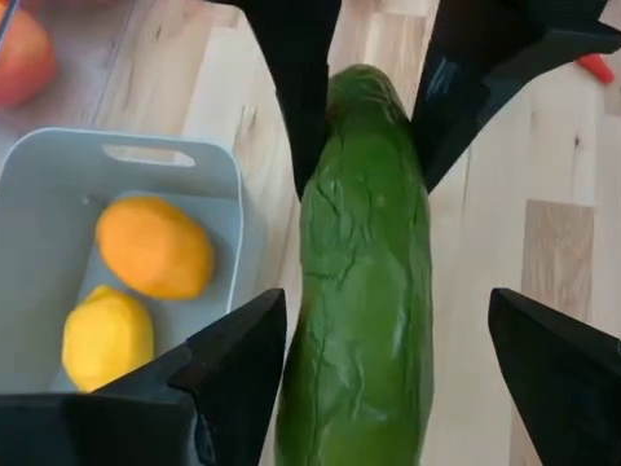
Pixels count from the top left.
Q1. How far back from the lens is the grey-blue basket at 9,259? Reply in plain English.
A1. The grey-blue basket at 9,259 appears at a camera distance of 25.7 centimeters.

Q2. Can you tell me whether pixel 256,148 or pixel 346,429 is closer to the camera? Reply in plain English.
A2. Of the two, pixel 256,148 and pixel 346,429, the one nearest the camera is pixel 346,429.

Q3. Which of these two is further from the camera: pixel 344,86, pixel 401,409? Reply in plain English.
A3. Between pixel 344,86 and pixel 401,409, the object deeper in the scene is pixel 344,86.

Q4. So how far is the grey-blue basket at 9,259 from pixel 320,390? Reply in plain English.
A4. A straight line from the grey-blue basket at 9,259 to pixel 320,390 would be 24.4 centimeters long.

